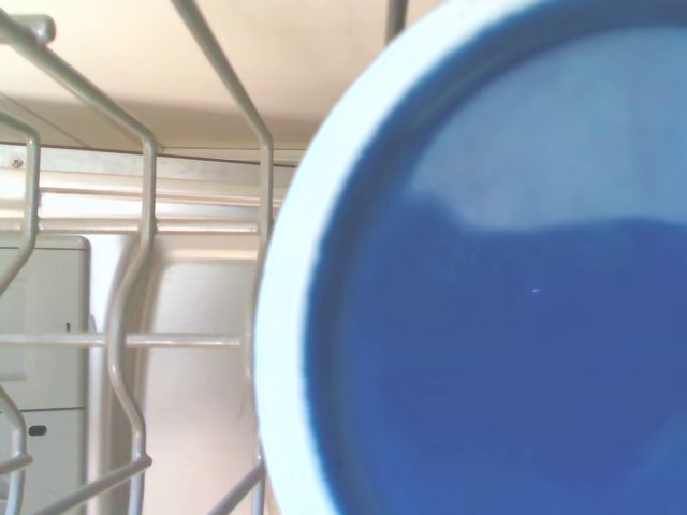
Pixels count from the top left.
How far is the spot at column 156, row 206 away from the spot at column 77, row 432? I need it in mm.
The distance of the spot at column 156, row 206 from the spot at column 77, row 432 is about 148 millimetres.
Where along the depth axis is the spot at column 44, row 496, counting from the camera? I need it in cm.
In this image, the depth of the spot at column 44, row 496 is roughly 37.8 centimetres.
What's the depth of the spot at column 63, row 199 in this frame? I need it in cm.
Along the camera's viewing axis, the spot at column 63, row 199 is 40.0 centimetres out.
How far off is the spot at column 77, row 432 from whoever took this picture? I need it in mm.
Relative to the camera, the spot at column 77, row 432 sits at a depth of 387 millimetres.
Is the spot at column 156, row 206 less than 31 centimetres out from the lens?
No
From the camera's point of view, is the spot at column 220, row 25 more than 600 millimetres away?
No
